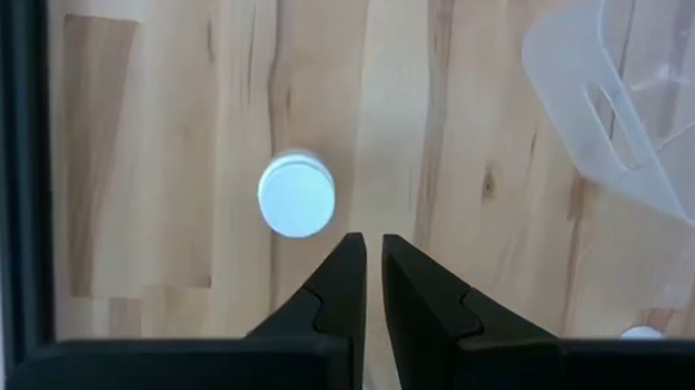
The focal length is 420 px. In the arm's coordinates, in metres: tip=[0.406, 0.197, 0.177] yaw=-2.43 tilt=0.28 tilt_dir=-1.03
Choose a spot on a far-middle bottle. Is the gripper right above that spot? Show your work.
Far-middle bottle: at (296, 196)
Spot straight below the gripper: (341, 188)
Gap right in the image ≈ -0.025 m
Gap up in the image ≈ 0.005 m
Image right, in the arm's axes = (cos(yaw), sin(yaw)) = (cos(-2.43), sin(-2.43)) = (-0.757, -0.653)
Image up, in the arm's axes = (-sin(yaw), cos(yaw)) = (0.653, -0.757)
Move = gap right × image right + gap up × image up = -0.025 × (-0.757, -0.653) + 0.005 × (0.653, -0.757) = (0.022, 0.013) m
New position = tip + move = (0.406, 0.197) + (0.022, 0.013) = (0.428, 0.210) m
Length of the move = √(0.022² + 0.013²) = 0.026 m
Lined up (within 0.02 m)? 0.026 ≥ 0.02, so no
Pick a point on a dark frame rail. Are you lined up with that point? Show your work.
Dark frame rail: at (10, 137)
Spot straight below the gripper: (341, 188)
Gap right in the image ≈ -0.192 m
Gap up in the image ≈ 0.035 m
Image right, in the arm's axes = (cos(yaw), sin(yaw)) = (cos(-2.43), sin(-2.43)) = (-0.757, -0.653)
Image up, in the arm's axes = (-sin(yaw), cos(yaw)) = (0.653, -0.757)
Move = gap right × image right + gap up × image up = -0.192 × (-0.757, -0.653) + 0.035 × (0.653, -0.757) = (0.168, 0.099) m
New position = tip + move = (0.406, 0.197) + (0.168, 0.099) = (0.574, 0.296) m
Length of the move = √(0.168² + 0.099²) = 0.195 m
Lined up (within 0.02 m)? 0.195 ≥ 0.02, so no
